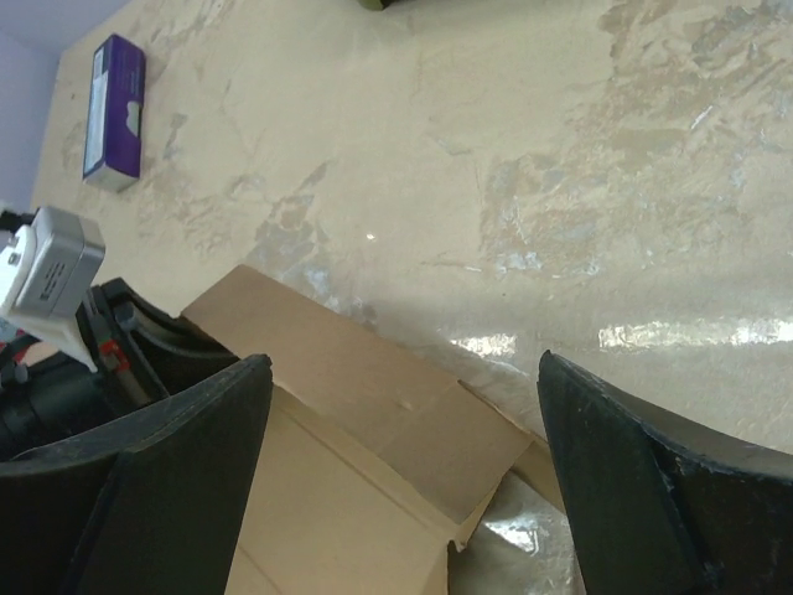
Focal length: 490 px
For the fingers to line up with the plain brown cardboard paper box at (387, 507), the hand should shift 1.0cm left.
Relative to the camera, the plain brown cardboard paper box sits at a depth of 29.9cm.
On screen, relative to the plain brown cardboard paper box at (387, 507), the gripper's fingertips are higher.
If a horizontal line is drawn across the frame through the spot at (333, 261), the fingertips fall below it.
